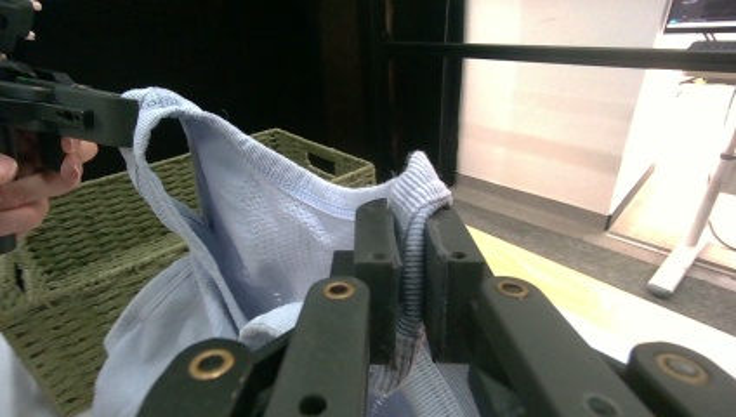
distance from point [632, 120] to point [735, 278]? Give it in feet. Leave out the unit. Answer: 2.1
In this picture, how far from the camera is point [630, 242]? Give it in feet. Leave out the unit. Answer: 4.9
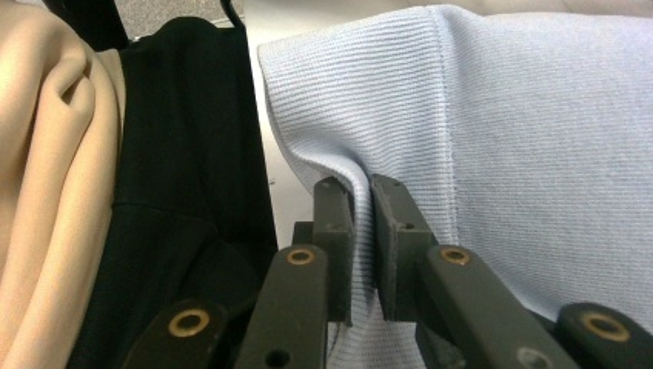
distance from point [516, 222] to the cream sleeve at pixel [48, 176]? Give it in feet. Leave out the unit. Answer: 0.8
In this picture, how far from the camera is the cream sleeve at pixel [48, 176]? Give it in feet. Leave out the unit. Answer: 0.6
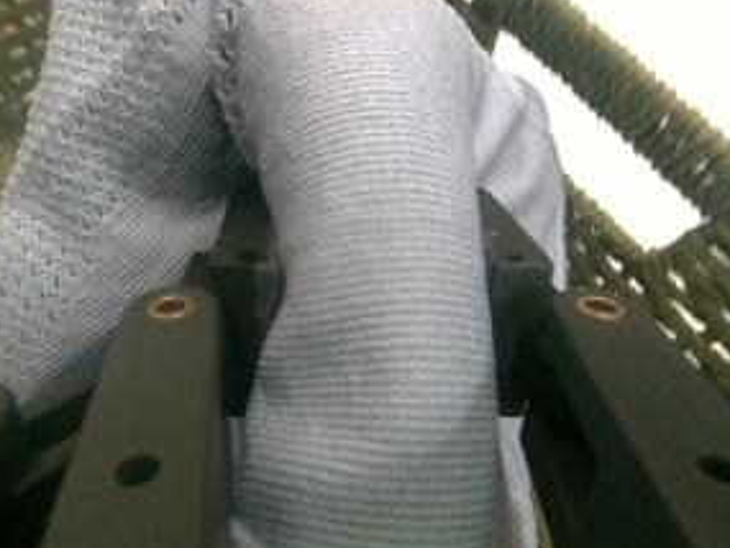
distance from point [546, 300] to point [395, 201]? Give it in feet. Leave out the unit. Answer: 0.1
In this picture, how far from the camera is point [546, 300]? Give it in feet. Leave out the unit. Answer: 0.3
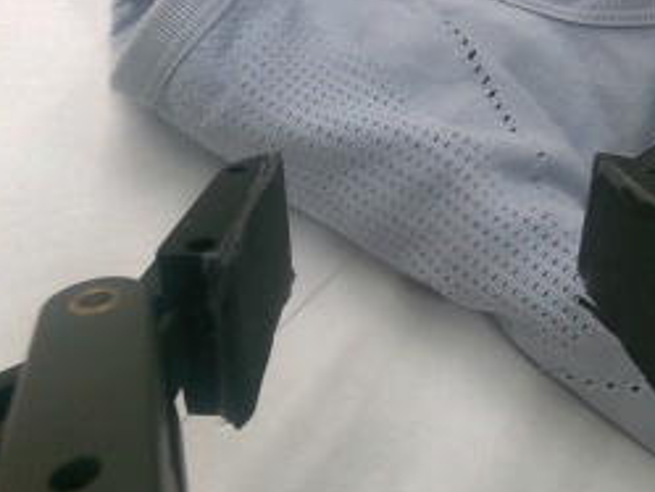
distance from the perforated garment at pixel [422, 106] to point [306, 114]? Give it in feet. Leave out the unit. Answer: 0.1
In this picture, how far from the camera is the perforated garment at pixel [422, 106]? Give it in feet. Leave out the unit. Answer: 0.5
